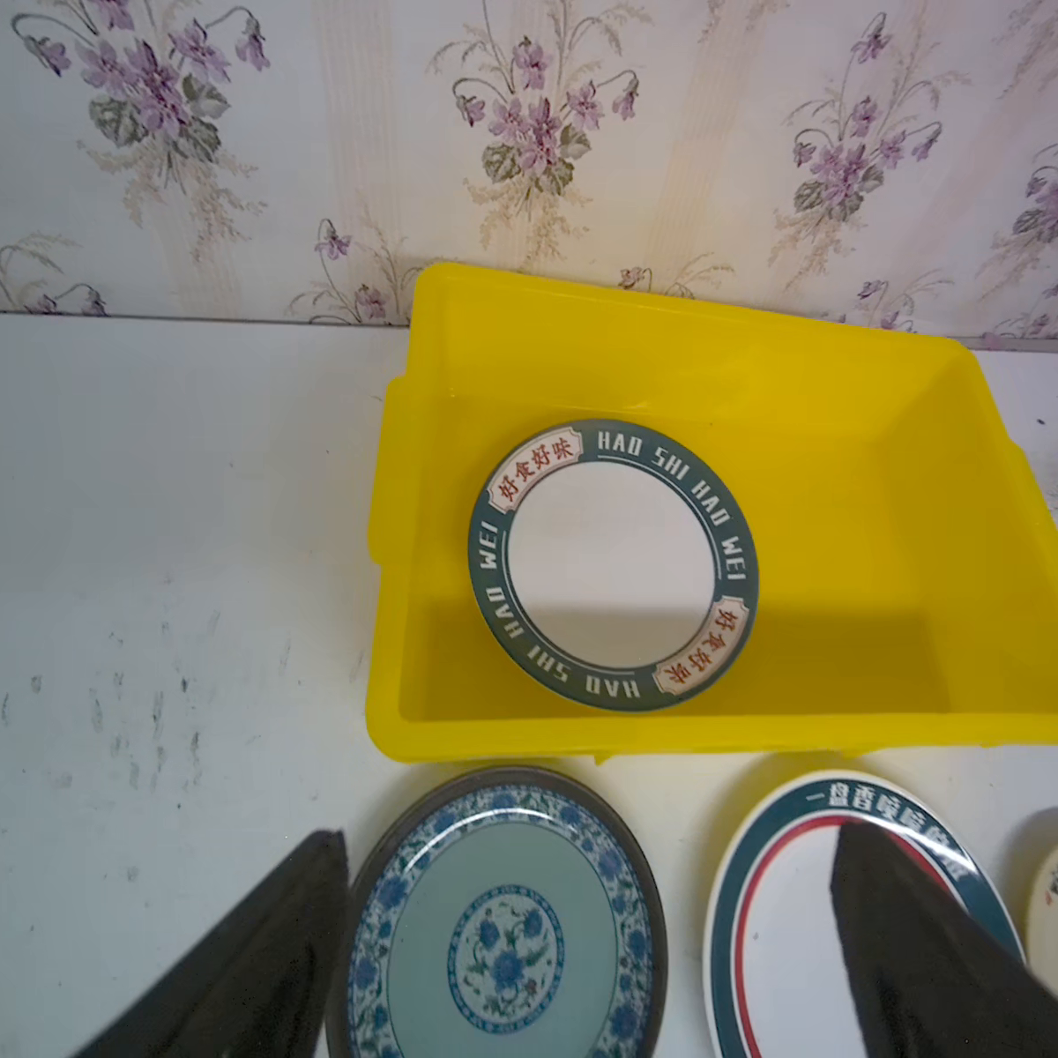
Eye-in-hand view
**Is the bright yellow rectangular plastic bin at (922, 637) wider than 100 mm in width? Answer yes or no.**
Yes.

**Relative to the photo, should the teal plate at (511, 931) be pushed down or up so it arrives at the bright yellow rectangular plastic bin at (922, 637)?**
Up.

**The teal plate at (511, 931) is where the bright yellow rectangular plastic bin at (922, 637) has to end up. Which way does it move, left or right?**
Left.

